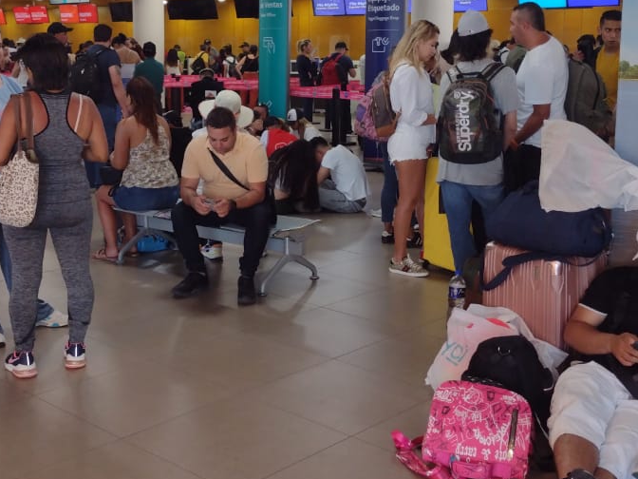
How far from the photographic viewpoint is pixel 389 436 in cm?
349

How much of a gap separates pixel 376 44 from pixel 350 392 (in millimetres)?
8453

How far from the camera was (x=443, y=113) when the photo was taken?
4.97 meters

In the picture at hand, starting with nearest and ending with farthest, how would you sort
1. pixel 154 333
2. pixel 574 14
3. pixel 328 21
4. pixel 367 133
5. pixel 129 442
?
pixel 129 442 < pixel 154 333 < pixel 367 133 < pixel 574 14 < pixel 328 21

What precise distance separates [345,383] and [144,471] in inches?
45.7

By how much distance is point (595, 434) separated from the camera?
3.04m

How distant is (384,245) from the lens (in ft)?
22.5

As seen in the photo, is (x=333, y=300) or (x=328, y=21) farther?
(x=328, y=21)

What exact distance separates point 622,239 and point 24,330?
8.86ft

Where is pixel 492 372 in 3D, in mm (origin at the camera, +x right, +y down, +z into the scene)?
(656, 497, 3356)

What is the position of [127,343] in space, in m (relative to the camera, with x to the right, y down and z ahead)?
(-0.99, 0.53, 4.47)

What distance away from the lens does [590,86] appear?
536 cm

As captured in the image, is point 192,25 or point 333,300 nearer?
point 333,300

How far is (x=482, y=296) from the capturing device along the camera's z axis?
13.1ft

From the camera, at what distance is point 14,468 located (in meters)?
3.16

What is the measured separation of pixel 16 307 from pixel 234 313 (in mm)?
1424

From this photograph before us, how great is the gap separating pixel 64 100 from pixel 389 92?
102 inches

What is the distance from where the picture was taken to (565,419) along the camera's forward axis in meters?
3.05

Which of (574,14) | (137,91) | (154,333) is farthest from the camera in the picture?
(574,14)

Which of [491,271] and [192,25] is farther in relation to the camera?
[192,25]

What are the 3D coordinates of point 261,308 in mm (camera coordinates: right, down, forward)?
(-342, 402, 5146)

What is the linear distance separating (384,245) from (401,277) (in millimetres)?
984

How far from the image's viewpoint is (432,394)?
392 centimetres
